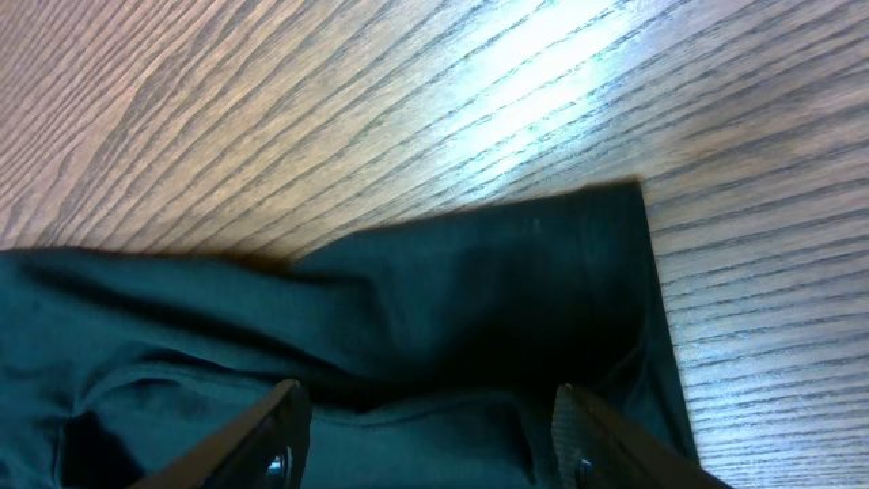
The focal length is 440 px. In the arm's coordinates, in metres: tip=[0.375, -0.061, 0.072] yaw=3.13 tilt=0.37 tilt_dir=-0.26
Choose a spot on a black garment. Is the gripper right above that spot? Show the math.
Black garment: at (448, 313)
Where the gripper would land: (504, 272)
Gap right in the image: about -0.021 m
Gap up in the image: about -0.021 m
Image right, in the arm's axes = (cos(yaw), sin(yaw)) = (cos(3.13), sin(3.13)) = (-1.000, 0.012)
Image up, in the arm's axes = (-sin(yaw), cos(yaw)) = (-0.012, -1.000)
Move = gap right * image right + gap up * image up = -0.021 * (-1.000, 0.012) + (-0.021) * (-0.012, -1.000) = (0.021, 0.021) m
Target = tip + move = (0.375, -0.061) + (0.021, 0.021) = (0.396, -0.040) m
Length of the move = sqrt(0.021^2 + 0.021^2) = 0.030 m
Lined up (within 0.02 m)? 0.030 >= 0.02, so no
